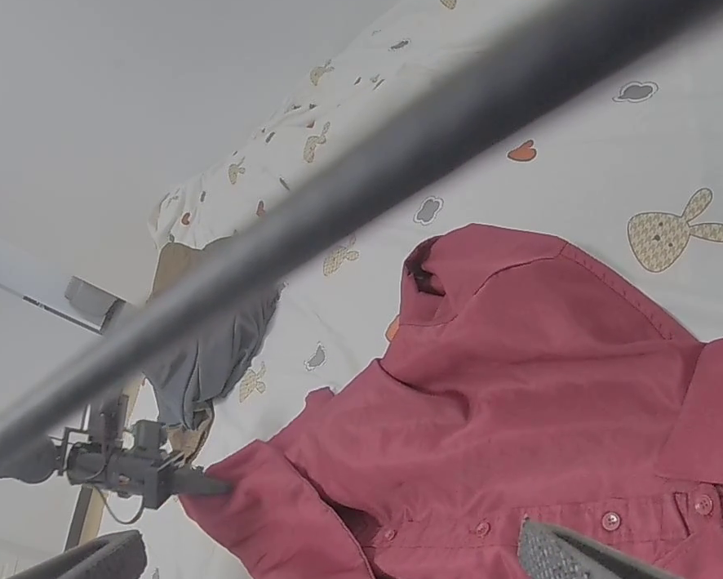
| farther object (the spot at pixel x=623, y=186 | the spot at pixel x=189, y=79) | the spot at pixel x=189, y=79 |
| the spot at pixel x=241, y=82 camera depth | 112.2 cm |
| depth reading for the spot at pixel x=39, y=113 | 122.5 cm |
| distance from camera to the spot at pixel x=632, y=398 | 24.7 cm |
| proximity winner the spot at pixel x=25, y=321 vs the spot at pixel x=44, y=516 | the spot at pixel x=44, y=516 |
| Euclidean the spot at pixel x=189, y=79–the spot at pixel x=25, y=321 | 319.1 cm |
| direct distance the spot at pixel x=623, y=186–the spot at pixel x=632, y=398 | 20.4 cm |
